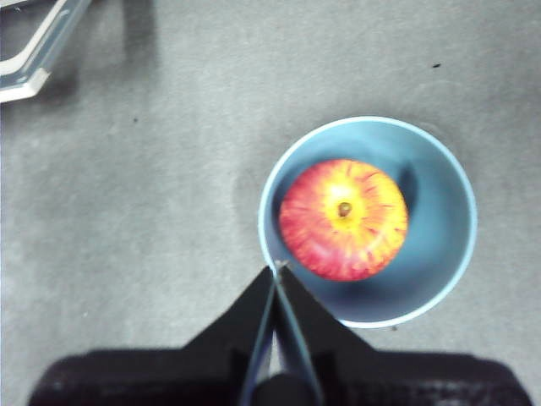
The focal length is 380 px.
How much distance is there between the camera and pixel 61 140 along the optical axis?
35.3cm

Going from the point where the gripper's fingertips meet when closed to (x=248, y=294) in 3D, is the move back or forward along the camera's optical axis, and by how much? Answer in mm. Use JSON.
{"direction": "back", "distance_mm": 29}

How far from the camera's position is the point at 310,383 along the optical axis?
0.07 metres

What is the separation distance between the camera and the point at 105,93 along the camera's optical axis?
1.145ft

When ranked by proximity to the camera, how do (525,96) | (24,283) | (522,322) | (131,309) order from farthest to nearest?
(24,283)
(131,309)
(525,96)
(522,322)

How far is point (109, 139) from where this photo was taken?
33.9 centimetres

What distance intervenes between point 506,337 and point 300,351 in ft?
0.70

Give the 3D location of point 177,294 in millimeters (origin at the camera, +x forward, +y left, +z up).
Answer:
(299, 78, -73)

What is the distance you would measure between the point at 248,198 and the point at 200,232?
4.7cm

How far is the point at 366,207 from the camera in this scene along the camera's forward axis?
0.21m

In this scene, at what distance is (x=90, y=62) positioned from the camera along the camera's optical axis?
0.36m

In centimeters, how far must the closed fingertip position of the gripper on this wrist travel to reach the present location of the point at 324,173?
9.7

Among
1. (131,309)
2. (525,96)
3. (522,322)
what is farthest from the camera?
(131,309)

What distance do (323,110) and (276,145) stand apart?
4.5cm

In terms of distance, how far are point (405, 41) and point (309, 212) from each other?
0.16 m

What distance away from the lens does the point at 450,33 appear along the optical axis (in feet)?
0.91

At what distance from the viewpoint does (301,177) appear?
0.22m

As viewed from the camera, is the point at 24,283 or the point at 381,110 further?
the point at 24,283

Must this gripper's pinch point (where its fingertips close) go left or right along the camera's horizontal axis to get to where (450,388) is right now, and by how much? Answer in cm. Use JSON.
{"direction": "right", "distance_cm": 2.4}

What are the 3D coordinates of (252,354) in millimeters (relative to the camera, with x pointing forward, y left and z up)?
(77, 5, -31)

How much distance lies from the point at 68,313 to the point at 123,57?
0.23 meters

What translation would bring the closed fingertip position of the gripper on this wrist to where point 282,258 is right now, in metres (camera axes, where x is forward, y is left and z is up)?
(0.098, -0.003, -0.009)

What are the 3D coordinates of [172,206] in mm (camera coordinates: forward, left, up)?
(312, 86, -4)

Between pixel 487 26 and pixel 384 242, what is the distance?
0.18 meters

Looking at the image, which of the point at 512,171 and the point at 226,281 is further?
the point at 226,281

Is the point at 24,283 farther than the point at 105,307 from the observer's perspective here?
Yes

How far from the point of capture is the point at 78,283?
32.4 cm
